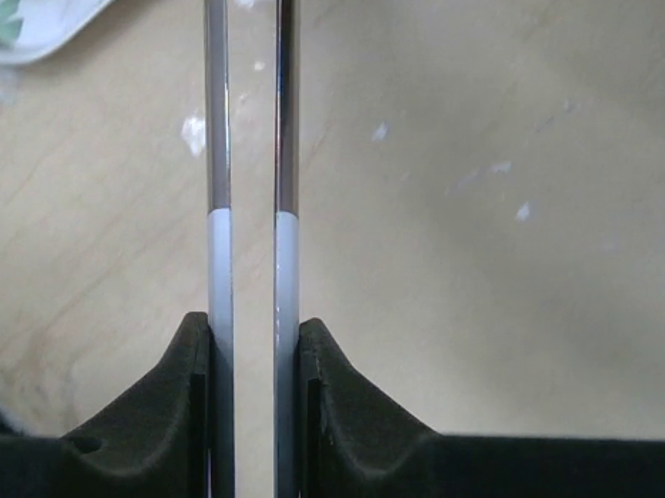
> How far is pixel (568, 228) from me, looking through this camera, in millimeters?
277 millimetres from the camera.
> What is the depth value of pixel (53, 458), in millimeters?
Roughly 32 millimetres from the viewpoint.
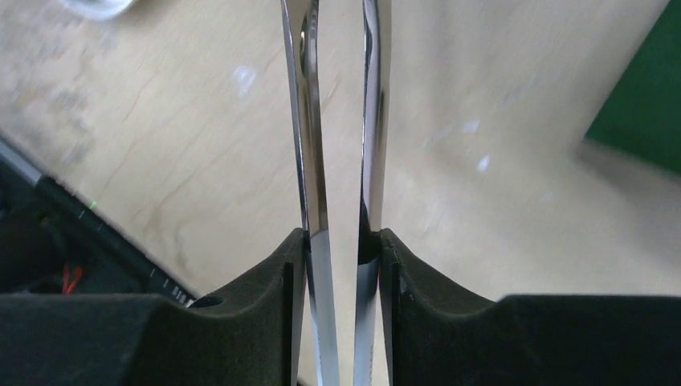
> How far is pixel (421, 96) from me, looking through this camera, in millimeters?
189 millimetres from the camera.
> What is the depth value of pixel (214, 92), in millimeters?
Roughly 224 millimetres from the viewpoint.
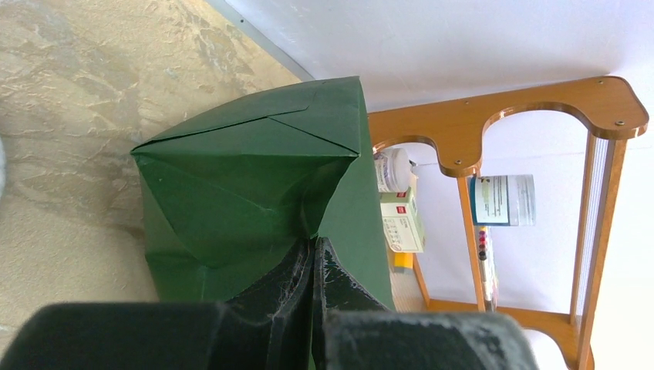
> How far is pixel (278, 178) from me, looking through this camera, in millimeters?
144 millimetres from the camera.
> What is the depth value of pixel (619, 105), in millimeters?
Roughly 314 millimetres from the viewpoint.
